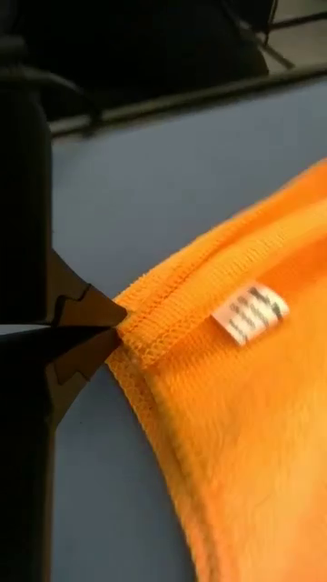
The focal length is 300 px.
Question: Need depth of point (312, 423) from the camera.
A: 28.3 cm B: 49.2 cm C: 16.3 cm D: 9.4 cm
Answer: D

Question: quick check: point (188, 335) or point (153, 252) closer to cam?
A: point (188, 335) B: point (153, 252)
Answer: A

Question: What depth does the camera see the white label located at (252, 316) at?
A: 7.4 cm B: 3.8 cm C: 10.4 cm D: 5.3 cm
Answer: C

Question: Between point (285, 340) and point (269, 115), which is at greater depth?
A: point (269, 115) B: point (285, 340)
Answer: A

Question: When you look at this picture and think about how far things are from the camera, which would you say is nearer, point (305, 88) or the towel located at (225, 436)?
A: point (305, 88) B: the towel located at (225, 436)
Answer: B

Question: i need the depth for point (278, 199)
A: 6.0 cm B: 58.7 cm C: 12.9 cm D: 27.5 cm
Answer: C

